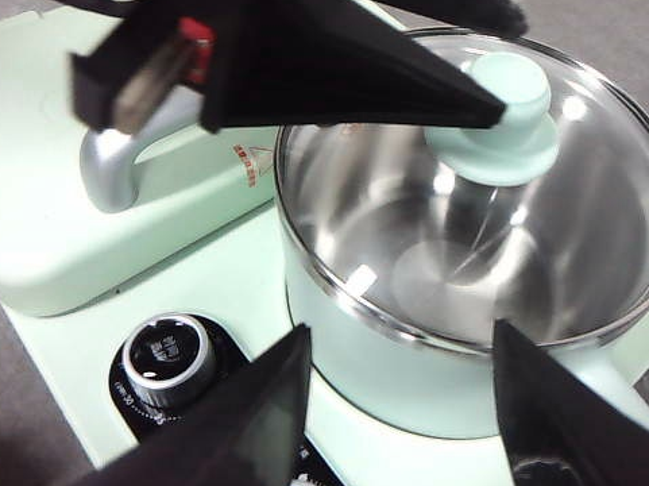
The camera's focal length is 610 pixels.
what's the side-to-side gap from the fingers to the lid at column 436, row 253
1.8 cm right
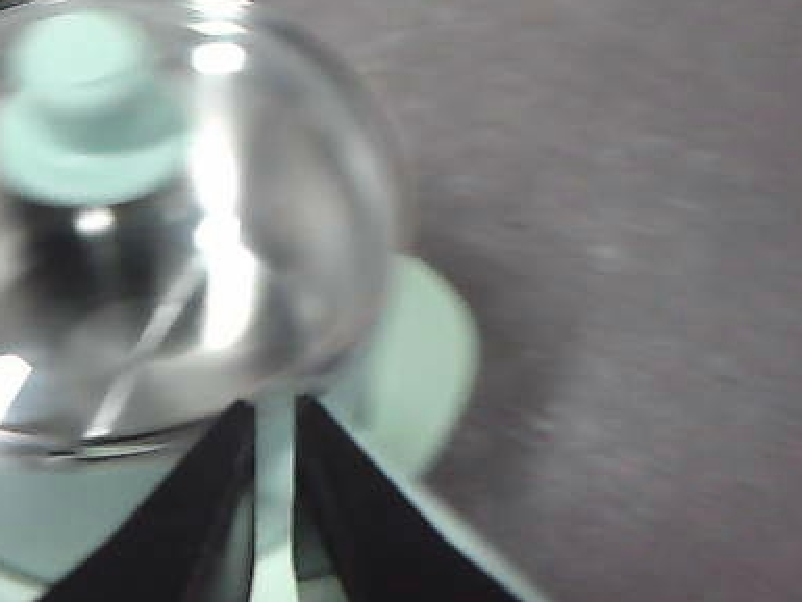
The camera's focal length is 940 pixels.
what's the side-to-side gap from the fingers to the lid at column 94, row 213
4.2 cm left
